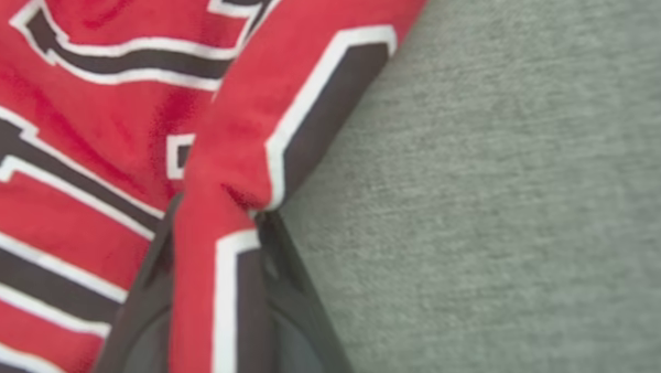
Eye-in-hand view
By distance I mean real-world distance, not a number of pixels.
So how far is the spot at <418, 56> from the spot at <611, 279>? Around 5.0 centimetres, point to point.
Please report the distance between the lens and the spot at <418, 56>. 11.3 centimetres.
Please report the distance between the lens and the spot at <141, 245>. Estimated at 8.8 centimetres.
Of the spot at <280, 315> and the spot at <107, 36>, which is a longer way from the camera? The spot at <107, 36> is further.
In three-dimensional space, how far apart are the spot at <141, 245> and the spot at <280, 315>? Roughly 2.9 centimetres.
